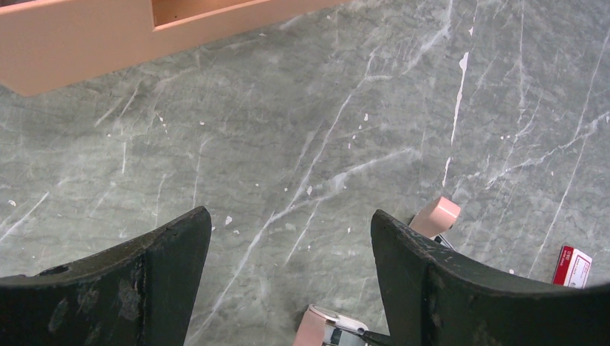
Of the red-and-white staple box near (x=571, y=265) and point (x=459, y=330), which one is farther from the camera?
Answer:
the red-and-white staple box near (x=571, y=265)
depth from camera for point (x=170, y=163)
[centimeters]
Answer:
about 21.7 centimeters
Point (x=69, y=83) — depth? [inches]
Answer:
about 7.7 inches
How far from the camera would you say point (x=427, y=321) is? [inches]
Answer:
about 3.2 inches
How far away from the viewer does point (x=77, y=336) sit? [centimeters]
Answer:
about 6.2 centimeters
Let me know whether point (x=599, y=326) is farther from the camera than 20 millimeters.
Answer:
yep
